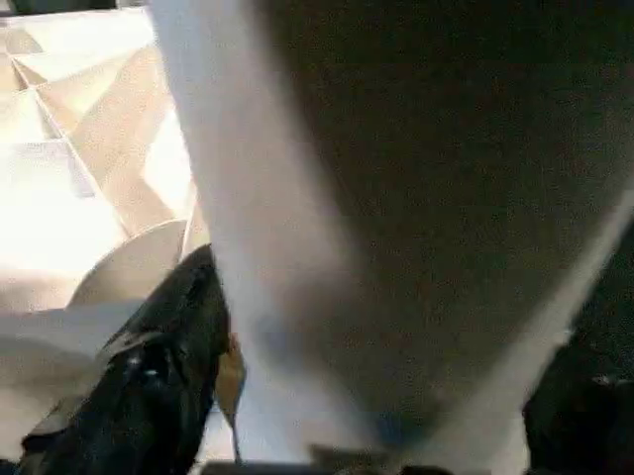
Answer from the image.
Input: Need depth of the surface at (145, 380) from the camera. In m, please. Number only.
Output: 0.064
